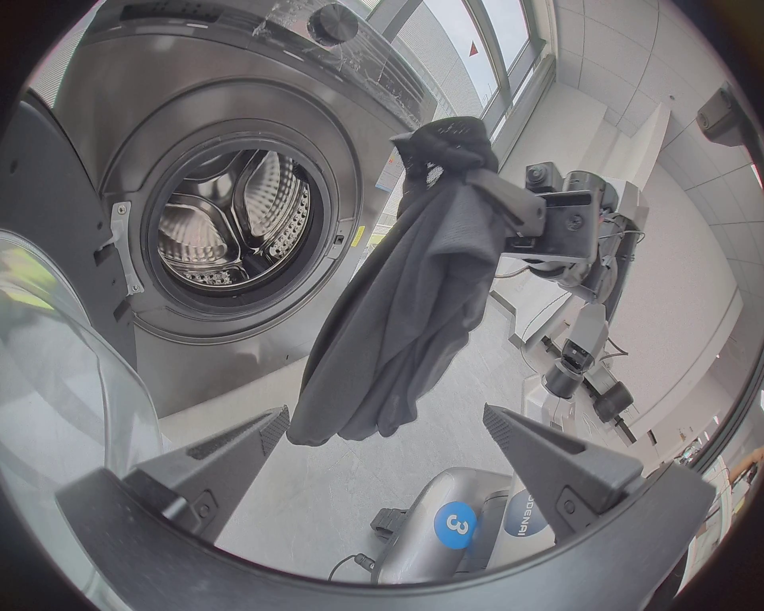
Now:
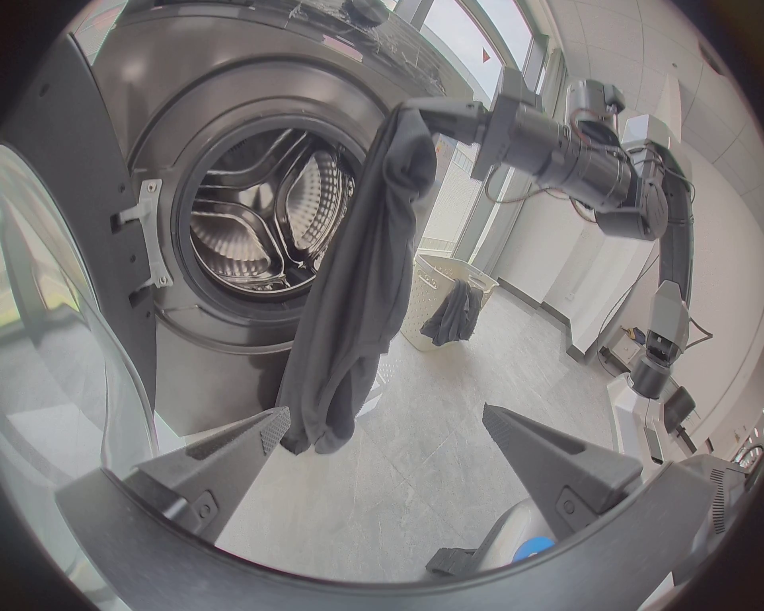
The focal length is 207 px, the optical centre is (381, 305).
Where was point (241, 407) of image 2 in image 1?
[202, 390]
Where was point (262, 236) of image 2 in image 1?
[219, 223]
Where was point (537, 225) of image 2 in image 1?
hidden
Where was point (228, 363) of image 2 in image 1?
[192, 353]
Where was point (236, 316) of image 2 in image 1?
[199, 313]
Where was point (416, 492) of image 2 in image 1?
[361, 460]
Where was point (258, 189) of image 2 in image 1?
[217, 179]
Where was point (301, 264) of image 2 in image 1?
[257, 250]
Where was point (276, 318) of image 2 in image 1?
[234, 312]
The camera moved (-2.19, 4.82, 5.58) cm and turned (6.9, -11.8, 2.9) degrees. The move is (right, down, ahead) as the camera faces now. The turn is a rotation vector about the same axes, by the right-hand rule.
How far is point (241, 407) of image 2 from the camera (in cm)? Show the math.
Match in image 1: (202, 390)
Lens distortion: too large to triangulate
Depth: about 38.3 cm
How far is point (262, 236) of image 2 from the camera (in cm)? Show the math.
Match in image 1: (219, 223)
Lens distortion: too large to triangulate
Depth: about 49.2 cm
